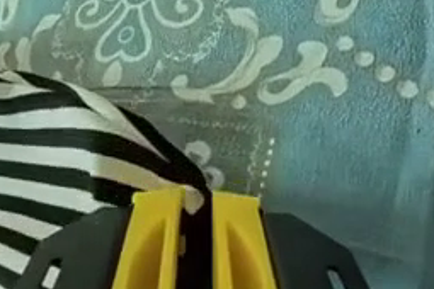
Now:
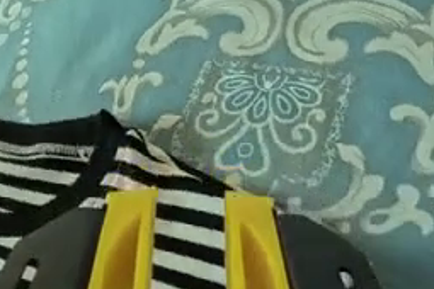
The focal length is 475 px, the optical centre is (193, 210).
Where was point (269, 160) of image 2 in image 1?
[151, 41]
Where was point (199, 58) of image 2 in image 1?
out of view
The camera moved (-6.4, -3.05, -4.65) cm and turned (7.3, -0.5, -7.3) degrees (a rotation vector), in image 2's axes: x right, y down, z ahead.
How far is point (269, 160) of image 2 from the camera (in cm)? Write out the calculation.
In image 1: (151, 41)
Lens distortion: too large to triangulate
Estimated depth ~ 32.0 cm
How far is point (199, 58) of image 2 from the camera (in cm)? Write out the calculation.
In image 1: out of view, so can't triangulate
Estimated depth ~ 38.2 cm
